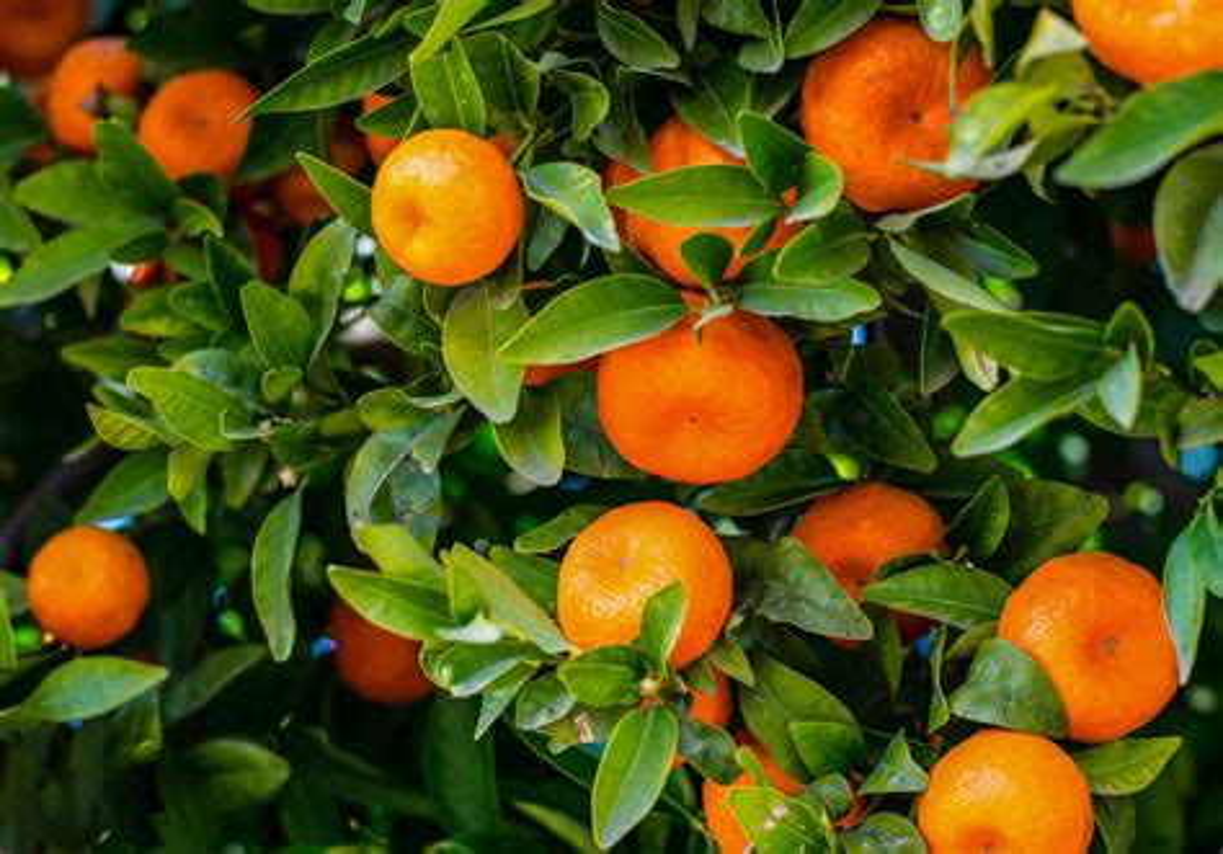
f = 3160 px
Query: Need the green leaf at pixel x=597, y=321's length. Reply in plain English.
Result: The length of the green leaf at pixel x=597, y=321 is about 5.8 centimeters.
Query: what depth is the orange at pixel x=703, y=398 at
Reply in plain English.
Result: The camera's distance to the orange at pixel x=703, y=398 comes out to 98.4 centimeters.
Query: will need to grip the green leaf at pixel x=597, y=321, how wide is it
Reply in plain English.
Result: A grasp on the green leaf at pixel x=597, y=321 requires a jaw opening of about 2.3 centimeters.
